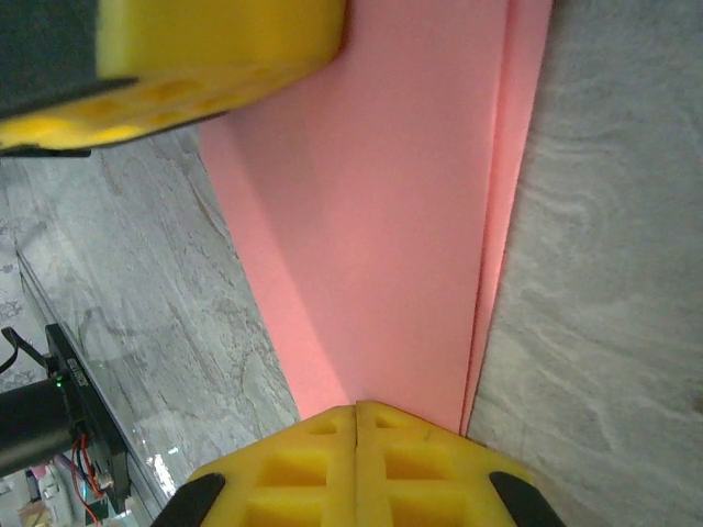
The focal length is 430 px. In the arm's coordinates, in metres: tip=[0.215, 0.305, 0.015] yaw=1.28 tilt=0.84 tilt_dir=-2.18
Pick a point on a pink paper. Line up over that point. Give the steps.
Pink paper: at (353, 180)
Going straight down, the gripper lands at: (369, 419)
Offset right in the image ≈ 0.000 m
Offset up in the image ≈ 0.053 m
Image right, in the arm's axes = (cos(yaw), sin(yaw)) = (cos(1.28), sin(1.28)) = (0.287, 0.958)
Image up, in the arm's axes = (-sin(yaw), cos(yaw)) = (-0.958, 0.287)
Move = offset right * image right + offset up * image up = 0.000 * (0.287, 0.958) + 0.053 * (-0.958, 0.287) = (-0.051, 0.015) m
New position = tip + move = (0.215, 0.305) + (-0.051, 0.015) = (0.164, 0.320) m
Distance to move = sqrt((-0.051)^2 + 0.015^2) = 0.053 m
Lined up before the move (within 0.02 m)? 0.053 >= 0.02, so no
